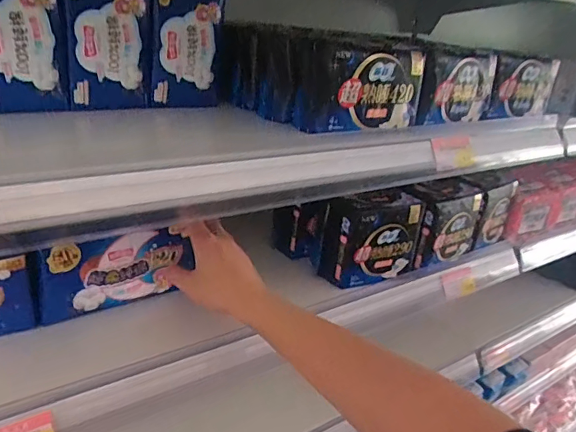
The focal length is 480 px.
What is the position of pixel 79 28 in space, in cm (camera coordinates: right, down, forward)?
(-20.4, -18.4, 46.6)

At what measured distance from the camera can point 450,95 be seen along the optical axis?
587 mm

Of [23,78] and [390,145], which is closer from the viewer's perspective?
[23,78]

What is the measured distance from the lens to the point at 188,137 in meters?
0.57

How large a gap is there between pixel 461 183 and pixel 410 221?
0.14 m

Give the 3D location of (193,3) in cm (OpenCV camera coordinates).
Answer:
(-10.2, -23.1, 51.7)

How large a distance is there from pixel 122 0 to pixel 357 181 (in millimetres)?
332

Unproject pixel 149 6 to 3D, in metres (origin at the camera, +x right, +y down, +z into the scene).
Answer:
(-0.143, -0.217, 0.494)

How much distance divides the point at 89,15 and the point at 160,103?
11.6cm

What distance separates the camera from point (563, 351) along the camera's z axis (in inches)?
50.71

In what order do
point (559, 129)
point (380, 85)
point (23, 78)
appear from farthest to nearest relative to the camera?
point (559, 129)
point (380, 85)
point (23, 78)

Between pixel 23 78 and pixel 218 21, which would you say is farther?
pixel 218 21

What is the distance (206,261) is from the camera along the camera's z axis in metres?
0.48

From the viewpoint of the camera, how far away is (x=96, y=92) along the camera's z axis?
503 mm

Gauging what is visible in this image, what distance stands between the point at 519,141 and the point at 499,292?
0.65 meters

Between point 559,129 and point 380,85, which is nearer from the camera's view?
point 380,85

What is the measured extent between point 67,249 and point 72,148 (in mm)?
112

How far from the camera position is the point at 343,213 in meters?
0.60

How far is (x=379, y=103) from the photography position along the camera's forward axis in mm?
519

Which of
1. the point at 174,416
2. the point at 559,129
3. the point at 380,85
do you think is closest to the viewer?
the point at 380,85

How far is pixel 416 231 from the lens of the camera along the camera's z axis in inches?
24.72

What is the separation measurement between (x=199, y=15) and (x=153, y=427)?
510 mm

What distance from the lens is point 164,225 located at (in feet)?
1.72
